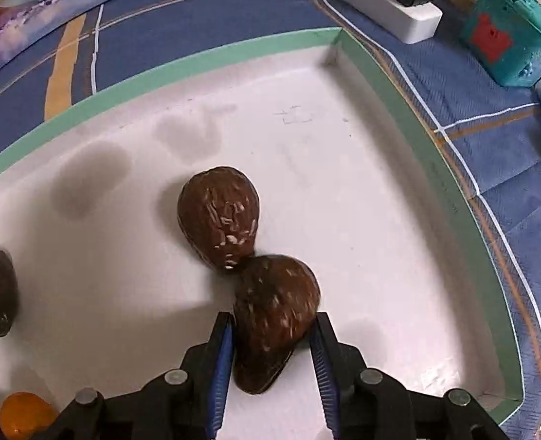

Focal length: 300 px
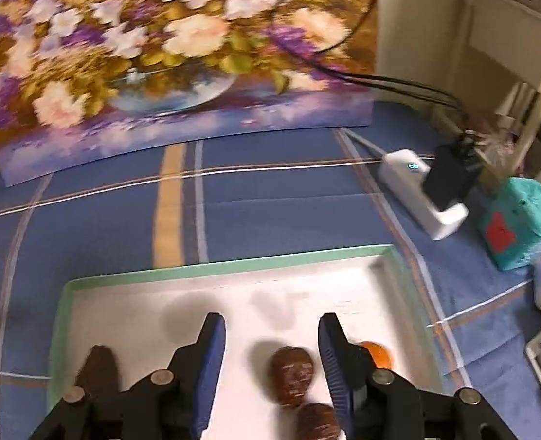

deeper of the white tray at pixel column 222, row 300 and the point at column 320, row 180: the point at column 320, row 180
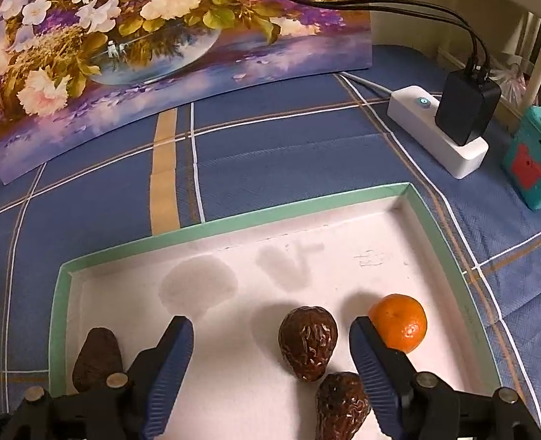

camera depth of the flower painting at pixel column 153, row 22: 11 inches
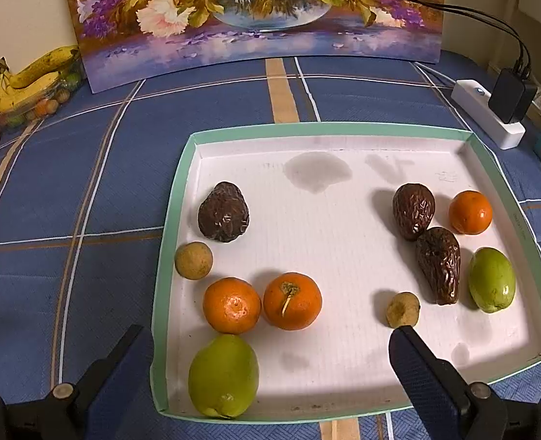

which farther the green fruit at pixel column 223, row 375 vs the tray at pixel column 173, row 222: the tray
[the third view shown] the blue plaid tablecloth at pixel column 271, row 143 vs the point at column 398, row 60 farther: the point at column 398, row 60
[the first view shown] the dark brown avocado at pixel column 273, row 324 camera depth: 4 inches
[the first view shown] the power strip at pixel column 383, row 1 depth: 7 inches
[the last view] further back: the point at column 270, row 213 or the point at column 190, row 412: the point at column 270, row 213
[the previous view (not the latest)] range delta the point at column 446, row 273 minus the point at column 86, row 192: -4 inches
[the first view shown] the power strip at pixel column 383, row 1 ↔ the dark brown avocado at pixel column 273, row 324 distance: 10 inches
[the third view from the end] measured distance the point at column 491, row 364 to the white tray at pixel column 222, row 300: 10 inches
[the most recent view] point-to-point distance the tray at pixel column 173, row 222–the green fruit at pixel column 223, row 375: 5 inches
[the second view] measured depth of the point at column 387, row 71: 18 inches
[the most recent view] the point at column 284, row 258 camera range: 9 inches
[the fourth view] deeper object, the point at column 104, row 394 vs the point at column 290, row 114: the point at column 290, row 114
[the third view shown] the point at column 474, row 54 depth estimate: 7 inches
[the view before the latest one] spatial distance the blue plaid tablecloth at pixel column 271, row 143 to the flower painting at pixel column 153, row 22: 8 inches
